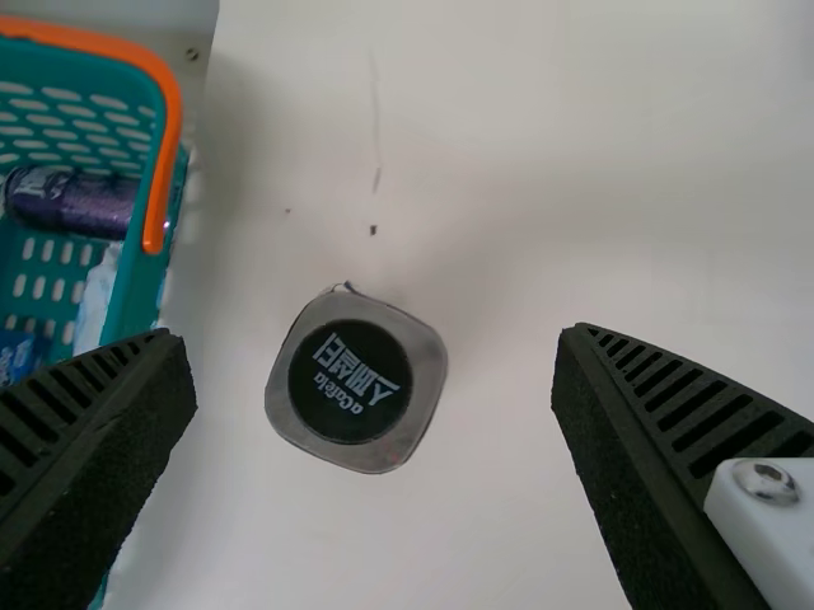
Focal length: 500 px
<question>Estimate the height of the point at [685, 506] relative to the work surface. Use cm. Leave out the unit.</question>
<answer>25.2</answer>
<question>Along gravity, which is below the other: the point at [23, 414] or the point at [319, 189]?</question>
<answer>point at [319, 189]</answer>
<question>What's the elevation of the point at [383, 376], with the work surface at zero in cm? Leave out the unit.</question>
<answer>16.8</answer>
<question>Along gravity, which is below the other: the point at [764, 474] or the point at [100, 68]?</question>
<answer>point at [100, 68]</answer>
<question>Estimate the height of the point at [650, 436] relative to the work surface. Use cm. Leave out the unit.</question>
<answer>24.2</answer>
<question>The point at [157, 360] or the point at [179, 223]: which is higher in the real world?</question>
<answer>point at [157, 360]</answer>
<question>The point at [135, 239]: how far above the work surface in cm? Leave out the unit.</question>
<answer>6.6</answer>
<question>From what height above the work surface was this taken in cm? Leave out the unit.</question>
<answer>32.1</answer>
